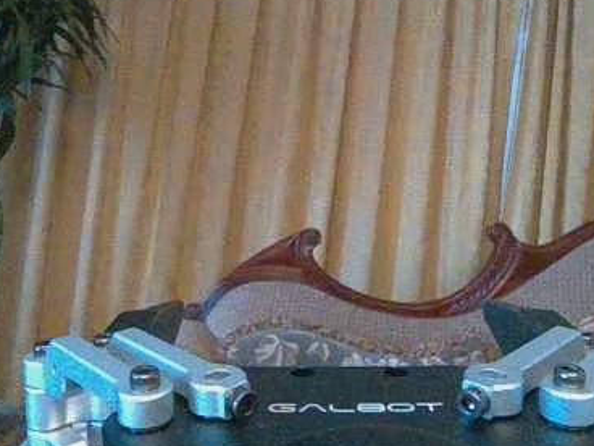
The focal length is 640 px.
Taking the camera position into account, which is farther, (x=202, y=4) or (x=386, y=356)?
(x=202, y=4)

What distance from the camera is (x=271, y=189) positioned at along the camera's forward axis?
236.7 centimetres

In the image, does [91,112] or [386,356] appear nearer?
[386,356]

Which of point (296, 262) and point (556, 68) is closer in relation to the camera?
point (296, 262)

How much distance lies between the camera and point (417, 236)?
2.388 m

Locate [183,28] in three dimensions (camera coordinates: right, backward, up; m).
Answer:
(-0.433, -2.364, 0.740)

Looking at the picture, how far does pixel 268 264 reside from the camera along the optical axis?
1.866 meters

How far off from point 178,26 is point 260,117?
468mm

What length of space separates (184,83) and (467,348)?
4.595 ft

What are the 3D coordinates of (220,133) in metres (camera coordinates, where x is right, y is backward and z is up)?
(-0.289, -2.385, 0.340)

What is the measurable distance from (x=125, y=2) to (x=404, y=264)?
1451 millimetres

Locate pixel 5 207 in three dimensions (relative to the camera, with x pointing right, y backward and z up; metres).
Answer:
(-1.078, -2.359, 0.059)

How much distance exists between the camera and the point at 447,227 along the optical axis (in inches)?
92.85

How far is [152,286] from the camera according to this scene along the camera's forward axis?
2445 millimetres

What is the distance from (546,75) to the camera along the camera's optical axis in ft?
7.681

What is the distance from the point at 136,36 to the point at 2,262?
0.979 metres

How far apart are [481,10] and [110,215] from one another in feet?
5.242

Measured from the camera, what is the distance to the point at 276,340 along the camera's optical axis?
1.618 meters

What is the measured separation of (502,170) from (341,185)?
0.601 meters

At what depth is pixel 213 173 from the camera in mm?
2394

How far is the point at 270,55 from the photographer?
2364 millimetres
